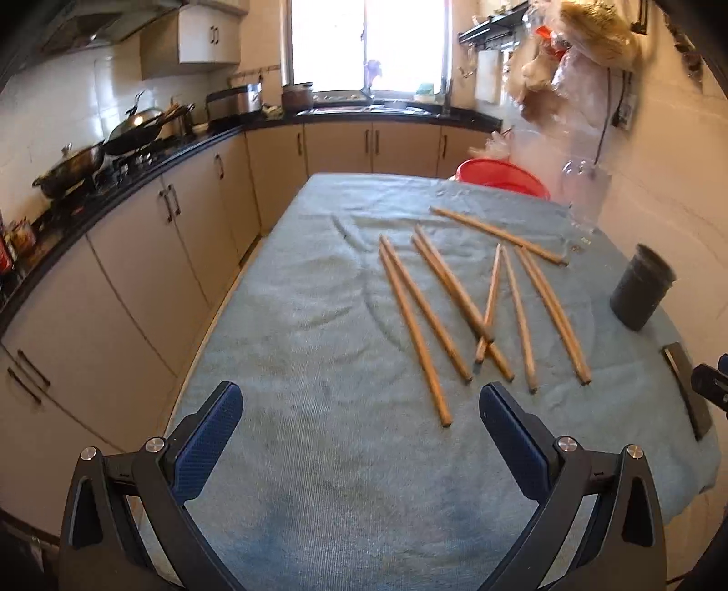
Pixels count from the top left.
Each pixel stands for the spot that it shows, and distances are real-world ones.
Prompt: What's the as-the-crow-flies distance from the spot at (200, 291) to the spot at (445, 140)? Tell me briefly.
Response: Just about 1435 mm.

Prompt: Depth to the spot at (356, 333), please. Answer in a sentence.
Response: The depth is 255 mm.

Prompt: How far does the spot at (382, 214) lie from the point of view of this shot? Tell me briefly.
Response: 432 mm from the camera.

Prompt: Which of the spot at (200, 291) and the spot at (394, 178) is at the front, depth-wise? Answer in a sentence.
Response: The spot at (394, 178) is closest.

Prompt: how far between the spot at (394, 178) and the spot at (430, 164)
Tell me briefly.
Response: Close to 991 mm.

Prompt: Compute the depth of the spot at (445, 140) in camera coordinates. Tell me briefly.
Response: 1269 mm, roughly.

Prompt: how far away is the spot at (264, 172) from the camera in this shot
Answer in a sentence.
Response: That's 1452 mm.

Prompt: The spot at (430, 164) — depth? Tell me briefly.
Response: Close to 1375 mm.

